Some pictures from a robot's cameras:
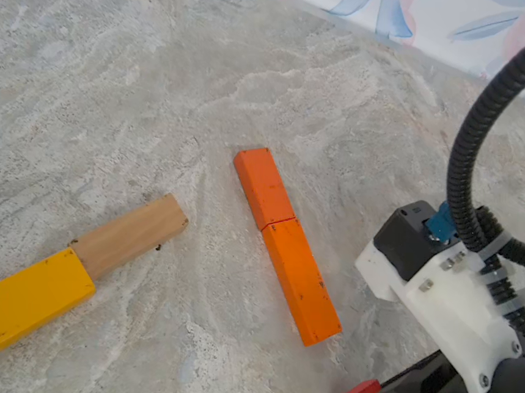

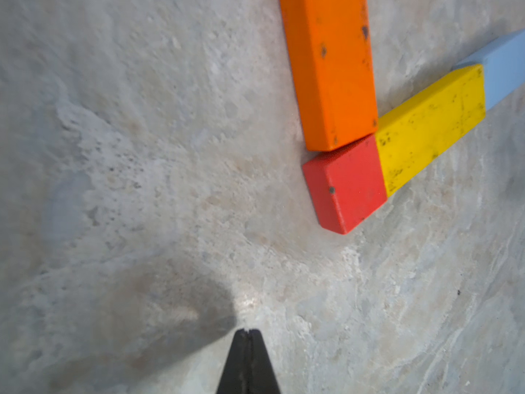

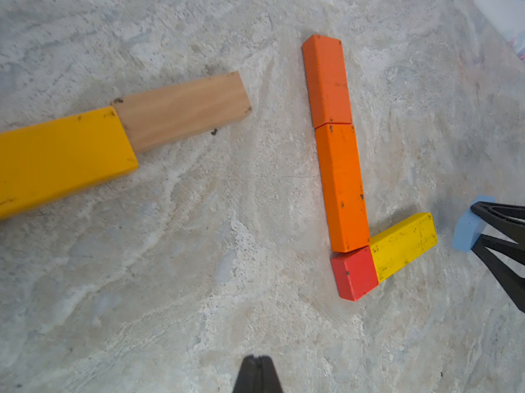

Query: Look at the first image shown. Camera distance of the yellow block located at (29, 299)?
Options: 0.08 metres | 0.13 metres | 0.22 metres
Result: 0.22 metres
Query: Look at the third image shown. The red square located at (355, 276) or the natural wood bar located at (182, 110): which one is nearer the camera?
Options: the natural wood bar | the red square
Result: the natural wood bar
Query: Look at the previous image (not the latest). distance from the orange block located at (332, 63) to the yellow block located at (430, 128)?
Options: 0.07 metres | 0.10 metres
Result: 0.07 metres
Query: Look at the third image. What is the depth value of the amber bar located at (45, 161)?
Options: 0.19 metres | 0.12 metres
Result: 0.12 metres
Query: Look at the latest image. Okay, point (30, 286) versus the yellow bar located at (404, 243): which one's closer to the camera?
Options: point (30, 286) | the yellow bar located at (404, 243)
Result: point (30, 286)
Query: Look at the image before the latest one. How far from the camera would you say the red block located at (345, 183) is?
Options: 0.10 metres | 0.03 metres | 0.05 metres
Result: 0.10 metres
